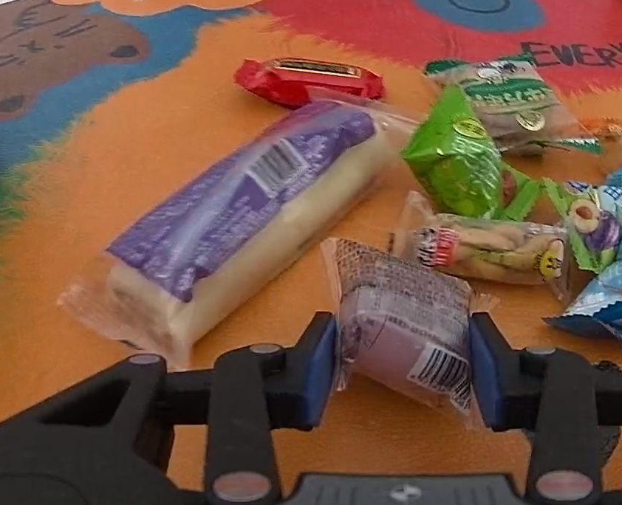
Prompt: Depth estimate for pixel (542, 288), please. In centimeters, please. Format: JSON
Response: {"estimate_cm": 18.4}

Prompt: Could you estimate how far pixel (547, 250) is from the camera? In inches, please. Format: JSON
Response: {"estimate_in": 6.6}

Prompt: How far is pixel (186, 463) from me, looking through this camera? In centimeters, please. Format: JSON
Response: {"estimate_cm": 14.6}

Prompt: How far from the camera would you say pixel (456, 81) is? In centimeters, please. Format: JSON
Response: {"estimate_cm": 23.5}

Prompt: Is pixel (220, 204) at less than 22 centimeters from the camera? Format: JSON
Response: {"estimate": true}

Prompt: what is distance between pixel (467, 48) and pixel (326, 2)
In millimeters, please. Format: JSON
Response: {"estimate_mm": 93}

